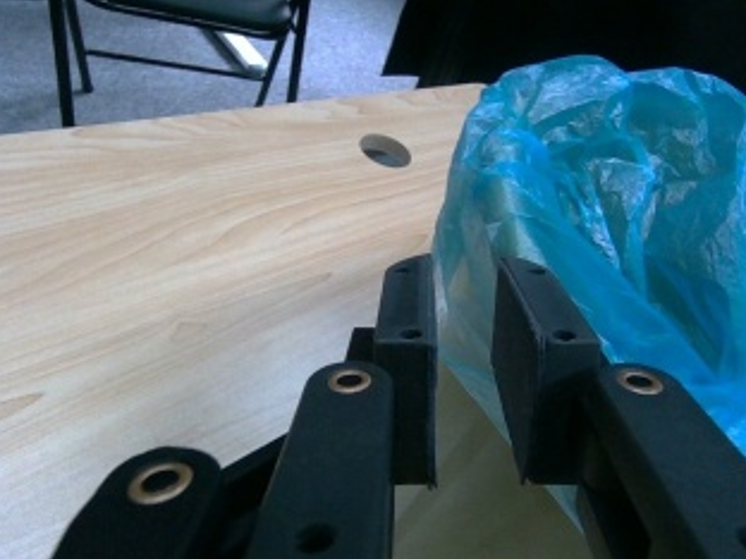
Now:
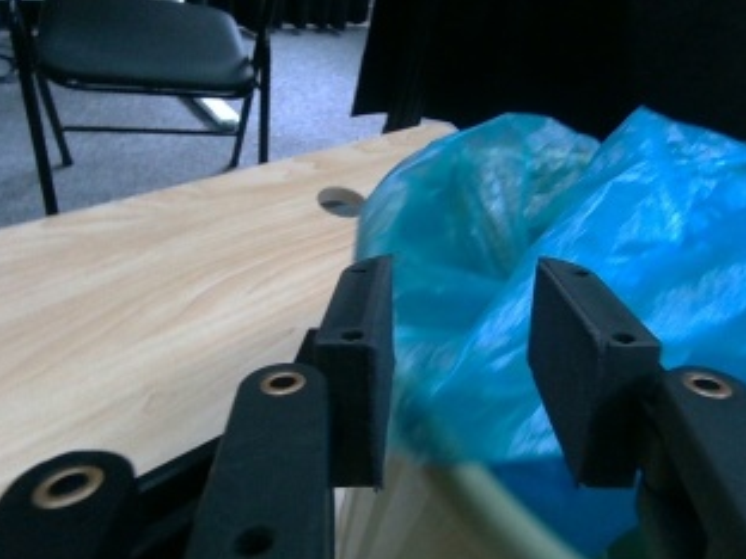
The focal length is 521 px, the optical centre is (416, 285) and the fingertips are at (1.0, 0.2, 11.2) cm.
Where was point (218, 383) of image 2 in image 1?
[252, 319]
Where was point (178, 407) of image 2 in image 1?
[208, 339]
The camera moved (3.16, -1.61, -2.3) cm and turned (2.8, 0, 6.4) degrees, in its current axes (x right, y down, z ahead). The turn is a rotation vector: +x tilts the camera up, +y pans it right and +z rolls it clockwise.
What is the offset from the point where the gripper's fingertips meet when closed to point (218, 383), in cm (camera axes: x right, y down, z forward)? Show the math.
Match in image 1: (252, 319)
Lens distortion: small
Without the rotation = (252, 319) rotated by (-2.8, 0, -6.4) degrees = (257, 363)
Parallax in x = 257 - 218 = 39 px
Pixels from centre = 257 - 416 = -159 px
Depth = (focal length * move right - pixels from centre * move ahead) / parallax = (521 * 3.16 - (-159) * (-2.3)) / 39 = (1646.36 - 365.7) / 39 = 1280.66 / 39 = 32.8 cm
Right of the camera = (x - centre x) * depth / focal length = (218 - 416) * 32.8 / 521 = -12.5 cm
Down from the camera = (y - centre y) * depth / focal length = (383 - 285) * 32.8 / 521 = 6.2 cm
From the fingertips = (right, down, depth) - fingertips = (-12.5, 6.2, 32.8) - (1.0, 0.2, 11.2) = (-13.5, 6.0, 21.6) cm
Would the fingertips close on that exact spot? no
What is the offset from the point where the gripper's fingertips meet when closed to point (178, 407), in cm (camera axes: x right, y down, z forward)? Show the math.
Match in image 1: (208, 339)
Lens distortion: small
Without the rotation = (208, 339) rotated by (-2.8, 0, -6.4) degrees = (215, 388)
Parallax in x = 215 - 178 = 37 px
Pixels from centre = 215 - 416 = -201 px
Depth = (focal length * move right - pixels from centre * move ahead) / parallax = (521 * 3.16 - (-201) * (-2.3)) / 37 = (1646.36 - 462.3) / 37 = 1184.06 / 37 = 32.0 cm
Right of the camera = (x - centre x) * depth / focal length = (178 - 416) * 32.0 / 521 = -14.6 cm
Down from the camera = (y - centre y) * depth / focal length = (407 - 285) * 32.0 / 521 = 7.5 cm
From the fingertips = (right, down, depth) - fingertips = (-14.6, 7.5, 32.0) - (1.0, 0.2, 11.2) = (-15.6, 7.3, 20.8) cm
Would the fingertips close on that exact spot? no
